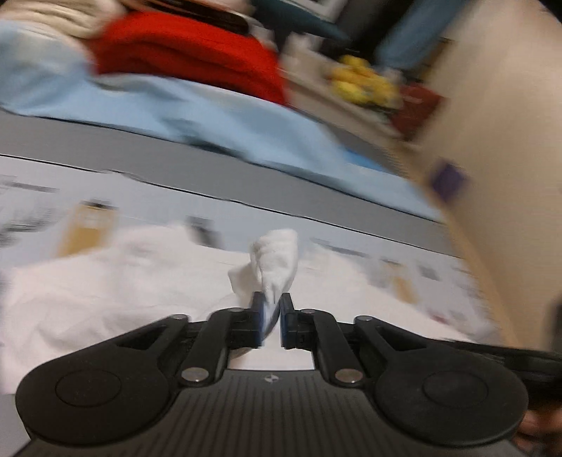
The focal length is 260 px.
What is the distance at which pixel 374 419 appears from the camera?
1.71 inches

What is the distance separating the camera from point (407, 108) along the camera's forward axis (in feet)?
4.02

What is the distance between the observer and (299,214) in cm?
55.3

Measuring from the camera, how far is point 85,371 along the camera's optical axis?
0.05 metres

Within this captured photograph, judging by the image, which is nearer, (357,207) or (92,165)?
(92,165)

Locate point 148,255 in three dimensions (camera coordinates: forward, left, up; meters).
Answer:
(0.331, 0.173, -0.027)

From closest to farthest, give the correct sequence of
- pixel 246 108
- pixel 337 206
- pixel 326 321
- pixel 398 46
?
pixel 326 321 → pixel 246 108 → pixel 337 206 → pixel 398 46

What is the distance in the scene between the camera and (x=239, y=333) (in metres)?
0.10

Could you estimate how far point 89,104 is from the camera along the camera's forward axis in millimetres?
442

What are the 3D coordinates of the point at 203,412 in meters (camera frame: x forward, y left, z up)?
(0.046, 0.016, -0.039)

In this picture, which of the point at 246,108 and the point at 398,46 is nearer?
the point at 246,108

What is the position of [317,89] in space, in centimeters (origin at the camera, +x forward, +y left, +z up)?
(107.5, -20.1, 68.3)

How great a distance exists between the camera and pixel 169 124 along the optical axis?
1.719 ft

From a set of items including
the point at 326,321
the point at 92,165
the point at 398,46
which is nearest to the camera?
the point at 326,321

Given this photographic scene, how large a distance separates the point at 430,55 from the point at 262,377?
225.4 centimetres

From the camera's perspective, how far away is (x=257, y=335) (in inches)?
3.92

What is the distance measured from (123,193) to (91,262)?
0.14 metres

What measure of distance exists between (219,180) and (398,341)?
481mm

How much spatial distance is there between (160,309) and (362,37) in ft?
7.36

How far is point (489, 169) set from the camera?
3.446ft

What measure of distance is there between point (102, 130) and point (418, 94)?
1527 millimetres

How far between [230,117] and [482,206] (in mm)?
1345

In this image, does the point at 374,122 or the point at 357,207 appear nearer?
the point at 357,207
